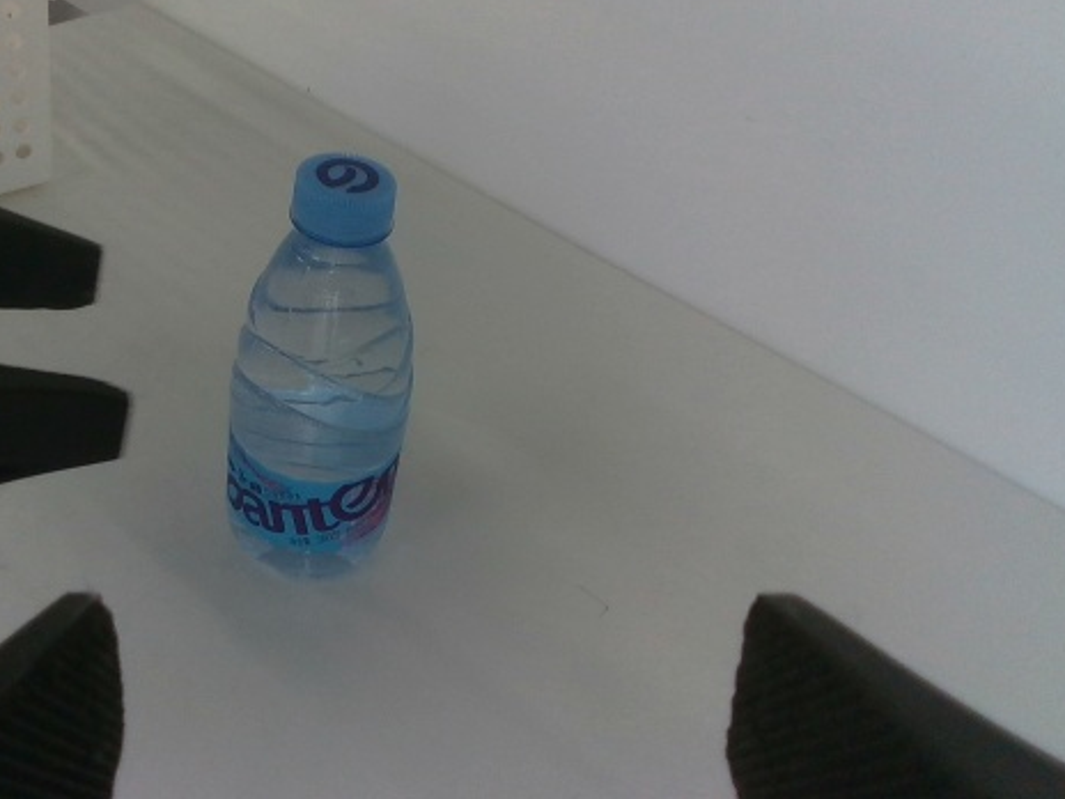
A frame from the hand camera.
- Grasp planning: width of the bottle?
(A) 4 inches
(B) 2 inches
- B
